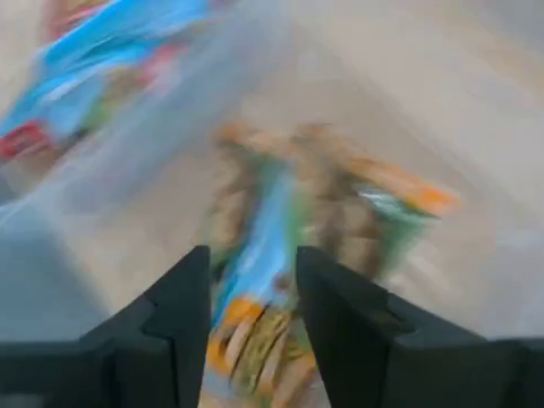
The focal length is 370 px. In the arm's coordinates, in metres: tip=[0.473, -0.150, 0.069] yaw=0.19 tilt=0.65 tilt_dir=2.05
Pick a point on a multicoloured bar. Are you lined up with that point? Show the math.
Multicoloured bar: at (252, 282)
Spot straight below the gripper: (273, 274)
Offset right in the image ≈ -0.010 m
Offset up in the image ≈ -0.003 m
Image right, in the arm's axes = (cos(yaw), sin(yaw)) = (cos(0.19), sin(0.19)) = (0.982, 0.189)
Image up, in the arm's axes = (-sin(yaw), cos(yaw)) = (-0.189, 0.982)
Move = offset right × image right + offset up × image up = -0.010 × (0.982, 0.189) + (-0.003) × (-0.189, 0.982) = (-0.009, -0.005) m
Target = tip + move = (0.473, -0.150) + (-0.009, -0.005) = (0.464, -0.155) m
Length of the move = √((-0.009)² + (-0.005)²) = 0.010 m
Lined up (within 0.02 m)? 0.010 < 0.02, so yes
